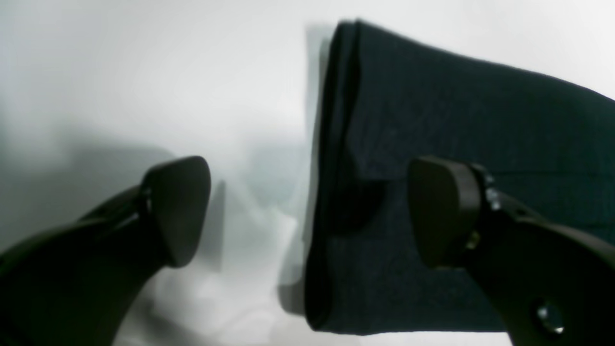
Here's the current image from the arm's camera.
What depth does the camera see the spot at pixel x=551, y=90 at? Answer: 180 mm
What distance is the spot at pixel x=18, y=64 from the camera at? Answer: 129 mm
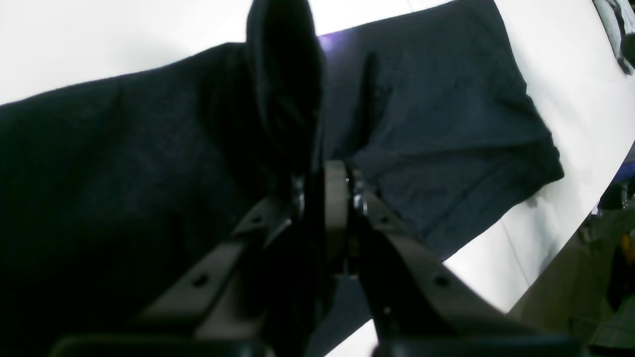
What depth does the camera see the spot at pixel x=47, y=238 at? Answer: 108 mm
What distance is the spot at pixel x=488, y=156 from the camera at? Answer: 234 mm
